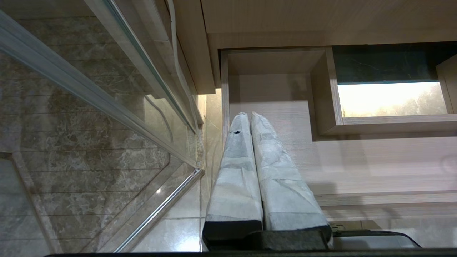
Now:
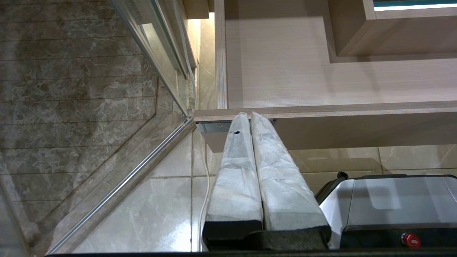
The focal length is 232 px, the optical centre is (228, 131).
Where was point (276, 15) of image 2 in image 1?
[270, 99]
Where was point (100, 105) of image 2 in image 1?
[122, 154]
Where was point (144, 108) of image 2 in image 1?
[159, 158]
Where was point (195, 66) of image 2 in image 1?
[201, 122]
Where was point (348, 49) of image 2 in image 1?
[326, 133]
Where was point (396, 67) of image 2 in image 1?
[364, 145]
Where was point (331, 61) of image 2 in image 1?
[313, 140]
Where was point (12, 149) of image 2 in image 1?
[48, 193]
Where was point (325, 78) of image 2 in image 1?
[308, 154]
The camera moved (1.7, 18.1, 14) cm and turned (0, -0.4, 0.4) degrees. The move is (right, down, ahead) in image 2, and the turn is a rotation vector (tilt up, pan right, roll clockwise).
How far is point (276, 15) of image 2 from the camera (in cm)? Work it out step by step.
Match in image 1: (270, 99)
Lens distortion: small
Without the rotation = (270, 99) rotated by (0, 0.4, -0.4) degrees = (271, 99)
Parallax in y = 99 - 15 = 84 px
Pixels from centre = 99 - 131 = -32 px
Depth = (focal length * move down - pixels from centre * move ahead) / parallax = (232 * 18.1 - (-32) * 14) / 84 = (4199.2 - (-448)) / 84 = 4647.2 / 84 = 55.3 cm
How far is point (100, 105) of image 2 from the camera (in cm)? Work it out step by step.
Match in image 1: (122, 154)
Lens distortion: small
Without the rotation = (122, 154) rotated by (0, 0.4, -0.4) degrees = (124, 155)
Parallax in y = 155 - 105 = 50 px
Pixels from centre = 155 - 131 = 24 px
Depth = (focal length * move down - pixels from centre * move ahead) / parallax = (232 * 18.1 - 24 * 14) / 50 = (4199.2 - 336) / 50 = 3863.2 / 50 = 77.3 cm
